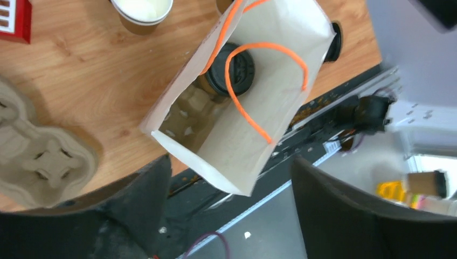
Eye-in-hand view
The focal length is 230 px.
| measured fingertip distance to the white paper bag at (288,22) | 21.5 centimeters |
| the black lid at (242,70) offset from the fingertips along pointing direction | 24.1 centimeters |
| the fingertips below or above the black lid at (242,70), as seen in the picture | Below |
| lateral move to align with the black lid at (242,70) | Right: 1.6 centimeters |
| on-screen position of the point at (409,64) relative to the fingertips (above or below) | Above |
